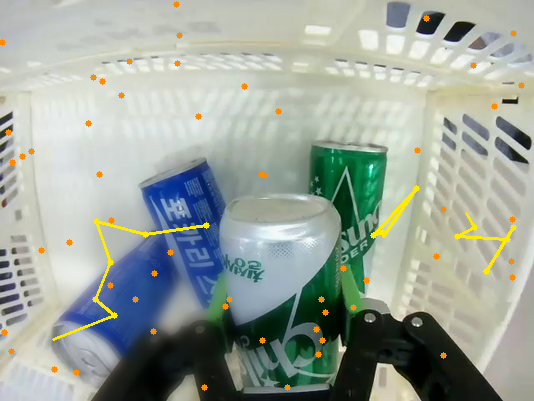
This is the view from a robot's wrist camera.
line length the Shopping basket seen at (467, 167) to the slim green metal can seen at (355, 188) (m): 0.08
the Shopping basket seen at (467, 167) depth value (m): 0.16
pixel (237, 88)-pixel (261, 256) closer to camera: pixel (261, 256)
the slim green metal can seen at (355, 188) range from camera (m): 0.18
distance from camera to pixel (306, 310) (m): 0.11
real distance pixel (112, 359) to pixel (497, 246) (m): 0.21
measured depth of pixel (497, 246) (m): 0.13
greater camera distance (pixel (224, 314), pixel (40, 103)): pixel (40, 103)
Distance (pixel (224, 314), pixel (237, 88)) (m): 0.16
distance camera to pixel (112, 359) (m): 0.13
